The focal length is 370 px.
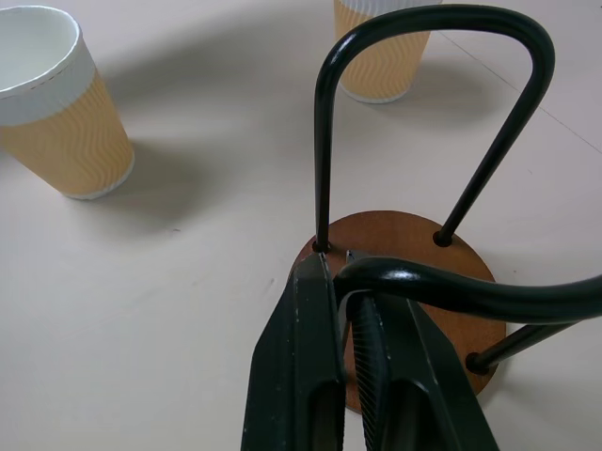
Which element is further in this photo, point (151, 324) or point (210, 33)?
point (210, 33)

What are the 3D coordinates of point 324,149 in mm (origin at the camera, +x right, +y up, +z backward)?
(10, 24, -121)

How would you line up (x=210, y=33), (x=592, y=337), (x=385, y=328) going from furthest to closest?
1. (x=210, y=33)
2. (x=592, y=337)
3. (x=385, y=328)

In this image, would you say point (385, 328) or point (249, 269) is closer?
point (385, 328)

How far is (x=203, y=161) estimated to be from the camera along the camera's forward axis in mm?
248

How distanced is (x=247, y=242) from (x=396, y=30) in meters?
0.146

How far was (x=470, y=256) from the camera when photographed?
0.191 metres

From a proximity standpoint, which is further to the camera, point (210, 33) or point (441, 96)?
point (210, 33)

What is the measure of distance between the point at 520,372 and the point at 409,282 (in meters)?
0.146

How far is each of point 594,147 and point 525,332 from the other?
0.192 m

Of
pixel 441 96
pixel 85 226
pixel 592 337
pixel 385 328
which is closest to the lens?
pixel 385 328

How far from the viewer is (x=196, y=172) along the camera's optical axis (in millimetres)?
243

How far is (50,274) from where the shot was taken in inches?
8.22

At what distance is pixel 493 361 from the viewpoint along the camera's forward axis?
0.154 metres

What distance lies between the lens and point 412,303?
7.3 centimetres

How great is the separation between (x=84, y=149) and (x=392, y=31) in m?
0.178

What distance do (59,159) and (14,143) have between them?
0.021 metres

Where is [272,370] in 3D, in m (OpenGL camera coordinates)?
(-0.004, -0.024, -0.061)

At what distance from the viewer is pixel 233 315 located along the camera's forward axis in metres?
0.193

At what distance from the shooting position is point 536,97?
0.102m

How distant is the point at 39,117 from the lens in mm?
177

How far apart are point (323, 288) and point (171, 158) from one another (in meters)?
0.205

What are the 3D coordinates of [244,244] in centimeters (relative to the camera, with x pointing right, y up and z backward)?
(-3.0, -1.2, -21.4)
